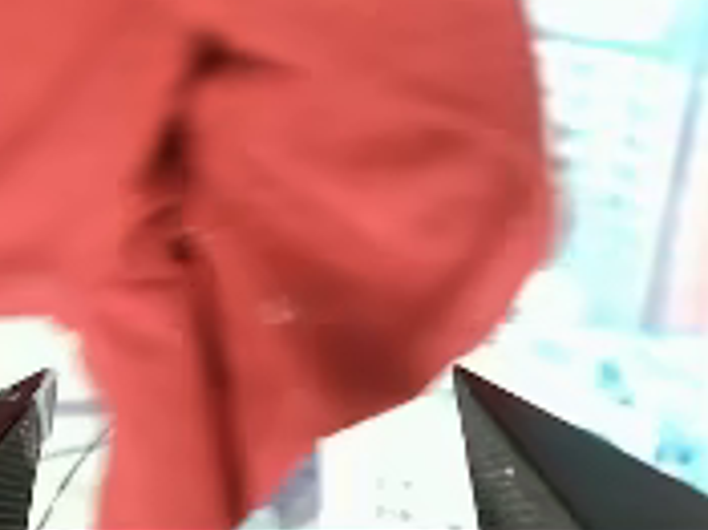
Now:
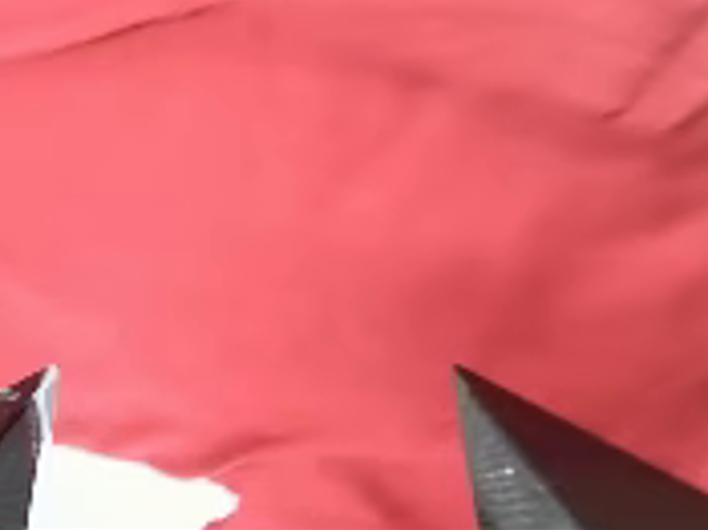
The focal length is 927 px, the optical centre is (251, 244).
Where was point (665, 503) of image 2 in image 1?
on the gripper
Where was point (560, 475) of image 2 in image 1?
on the gripper
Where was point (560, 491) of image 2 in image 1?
on the gripper
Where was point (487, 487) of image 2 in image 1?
on the gripper
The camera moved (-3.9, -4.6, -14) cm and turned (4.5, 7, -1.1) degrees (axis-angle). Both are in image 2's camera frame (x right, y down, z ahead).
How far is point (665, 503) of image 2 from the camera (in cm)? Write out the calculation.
In image 1: it moves with the camera, so can't triangulate
Estimated depth ≈ 13.2 cm
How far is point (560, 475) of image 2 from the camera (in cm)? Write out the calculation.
In image 1: it moves with the camera, so can't triangulate
Estimated depth ≈ 14.3 cm
